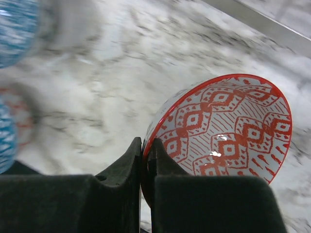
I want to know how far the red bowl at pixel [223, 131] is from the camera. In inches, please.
6.7
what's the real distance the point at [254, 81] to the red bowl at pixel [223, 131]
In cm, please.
5.4
